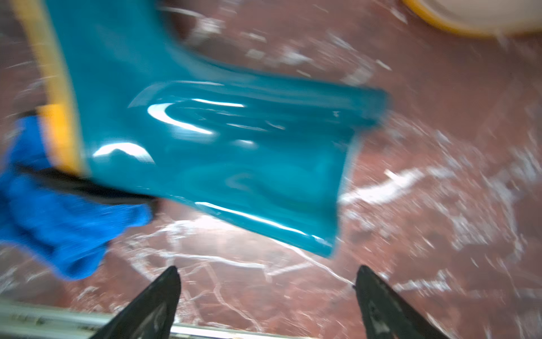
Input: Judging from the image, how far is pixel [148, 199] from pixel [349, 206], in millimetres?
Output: Roughly 219 mm.
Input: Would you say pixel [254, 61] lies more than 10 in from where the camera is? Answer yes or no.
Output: No.
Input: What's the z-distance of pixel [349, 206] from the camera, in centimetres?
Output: I'd estimate 20.7 cm.
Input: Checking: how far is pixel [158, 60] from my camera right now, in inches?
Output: Around 6.2 in.
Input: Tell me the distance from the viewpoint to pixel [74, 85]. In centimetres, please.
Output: It's about 15.2 cm away.
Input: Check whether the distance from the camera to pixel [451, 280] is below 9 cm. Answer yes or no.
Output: No.
